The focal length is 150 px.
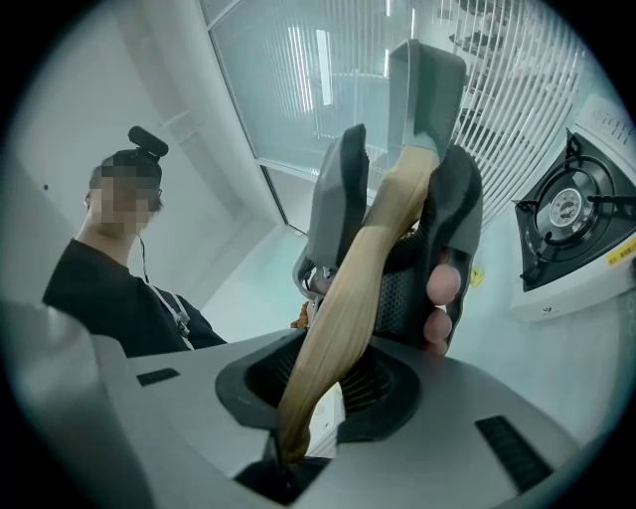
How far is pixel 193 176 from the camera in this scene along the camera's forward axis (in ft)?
4.815

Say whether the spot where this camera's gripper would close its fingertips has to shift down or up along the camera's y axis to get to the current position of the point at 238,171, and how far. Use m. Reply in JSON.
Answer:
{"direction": "up", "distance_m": 1.000}

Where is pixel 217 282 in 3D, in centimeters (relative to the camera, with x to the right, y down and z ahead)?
(-148.4, 41.4, 193.1)

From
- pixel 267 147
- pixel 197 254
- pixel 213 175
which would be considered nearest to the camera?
pixel 267 147

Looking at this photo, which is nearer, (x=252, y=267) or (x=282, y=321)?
(x=282, y=321)

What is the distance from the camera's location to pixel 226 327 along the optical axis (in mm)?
1478

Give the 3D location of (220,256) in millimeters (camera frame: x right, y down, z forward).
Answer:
(-1548, 39, 2111)

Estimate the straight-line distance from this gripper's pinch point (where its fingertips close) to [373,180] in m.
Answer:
0.799

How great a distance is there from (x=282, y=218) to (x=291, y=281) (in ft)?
2.614

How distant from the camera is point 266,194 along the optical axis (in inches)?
59.21

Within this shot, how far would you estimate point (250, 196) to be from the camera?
72.30 inches

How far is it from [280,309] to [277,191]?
4.096ft

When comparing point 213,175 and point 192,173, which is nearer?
point 192,173

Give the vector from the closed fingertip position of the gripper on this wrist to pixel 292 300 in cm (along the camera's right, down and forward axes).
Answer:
(-26.8, 43.4, 142.1)

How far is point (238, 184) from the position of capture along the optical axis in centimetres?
177.4

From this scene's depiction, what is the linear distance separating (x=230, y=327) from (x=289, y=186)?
5.677 feet

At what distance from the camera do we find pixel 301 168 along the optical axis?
0.936 metres

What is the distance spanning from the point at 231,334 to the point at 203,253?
1.447m

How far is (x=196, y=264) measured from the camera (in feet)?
6.843

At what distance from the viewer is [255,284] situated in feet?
5.387

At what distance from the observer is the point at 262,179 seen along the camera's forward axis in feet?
4.294

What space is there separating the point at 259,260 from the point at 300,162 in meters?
1.258

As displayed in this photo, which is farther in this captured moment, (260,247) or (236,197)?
(236,197)

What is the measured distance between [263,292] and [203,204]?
1.557 meters

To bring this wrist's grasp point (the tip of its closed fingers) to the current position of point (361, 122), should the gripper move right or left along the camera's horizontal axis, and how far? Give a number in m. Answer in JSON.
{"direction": "right", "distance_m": 0.188}

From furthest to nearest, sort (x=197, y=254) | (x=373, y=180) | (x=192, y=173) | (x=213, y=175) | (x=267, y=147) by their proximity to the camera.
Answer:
(x=197, y=254), (x=213, y=175), (x=192, y=173), (x=267, y=147), (x=373, y=180)

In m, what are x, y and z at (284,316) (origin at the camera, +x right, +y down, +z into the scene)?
(-0.354, 0.645, 1.473)
